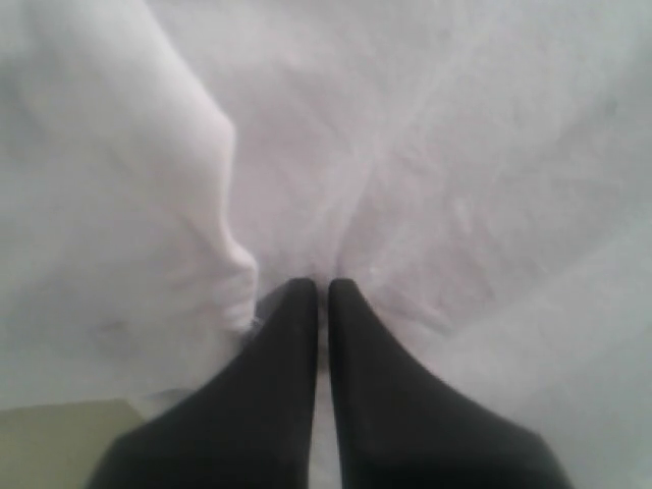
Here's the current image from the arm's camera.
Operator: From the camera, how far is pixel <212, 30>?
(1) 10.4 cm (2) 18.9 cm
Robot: (1) 10.4 cm
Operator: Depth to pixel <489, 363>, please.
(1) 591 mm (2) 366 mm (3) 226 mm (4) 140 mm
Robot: (4) 140 mm
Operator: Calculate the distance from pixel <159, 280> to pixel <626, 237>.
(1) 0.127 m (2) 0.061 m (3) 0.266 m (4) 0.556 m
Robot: (1) 0.127 m
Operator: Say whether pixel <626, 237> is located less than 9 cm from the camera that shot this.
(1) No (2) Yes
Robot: (1) No
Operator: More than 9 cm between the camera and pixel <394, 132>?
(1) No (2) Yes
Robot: (2) Yes
